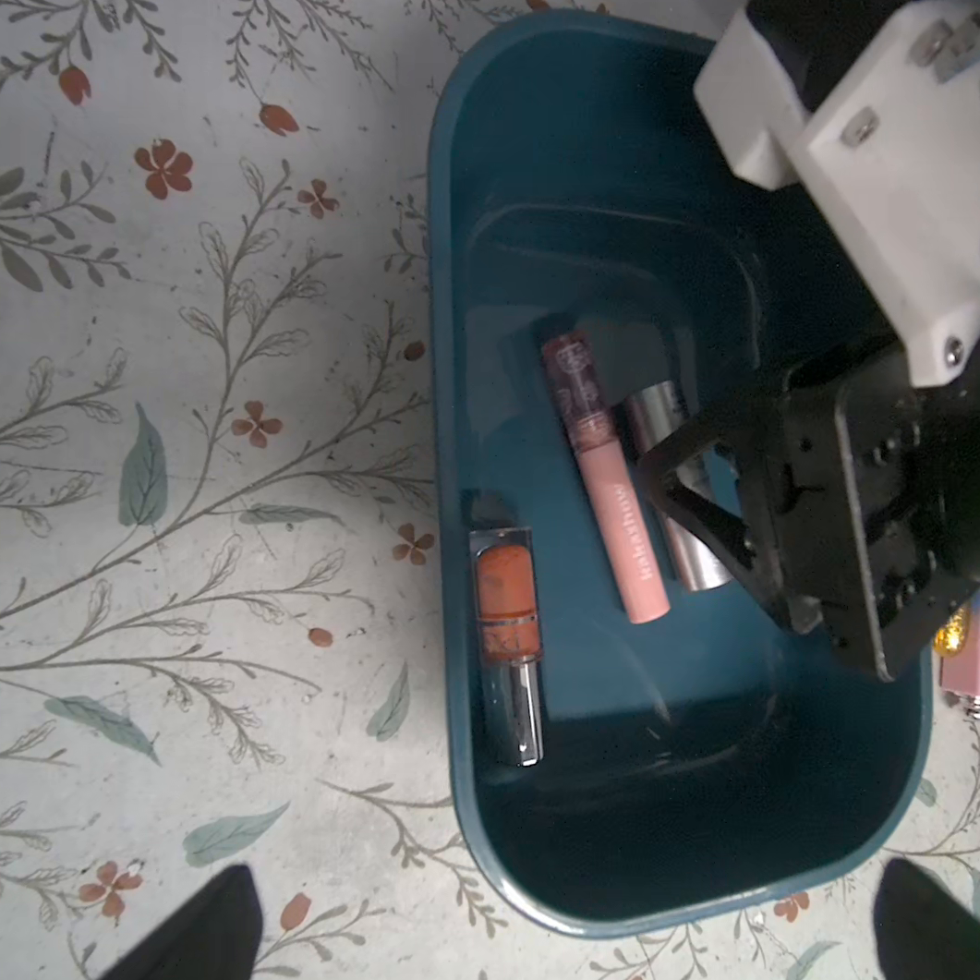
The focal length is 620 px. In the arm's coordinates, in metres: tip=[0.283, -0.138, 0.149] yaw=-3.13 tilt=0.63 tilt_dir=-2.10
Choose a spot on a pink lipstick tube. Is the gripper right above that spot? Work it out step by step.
Pink lipstick tube: pixel (572, 373)
Where the gripper would land: (470, 768)
Error right in the picture ≈ 0.046 m
Error up in the picture ≈ 0.114 m
Picture right, in the arm's axes = (cos(yaw), sin(yaw)) = (cos(-3.13), sin(-3.13)) = (-1.000, -0.012)
Picture up, in the arm's axes = (-sin(yaw), cos(yaw)) = (0.012, -1.000)
Move = error right × picture right + error up × picture up = 0.046 × (-1.000, -0.012) + 0.114 × (0.012, -1.000) = (-0.045, -0.115) m
Target = tip + move = (0.283, -0.138) + (-0.045, -0.115) = (0.238, -0.253) m
Distance to move = √((-0.045)² + (-0.115)²) = 0.123 m
Lined up (within 0.02 m)? 0.123 ≥ 0.02, so no
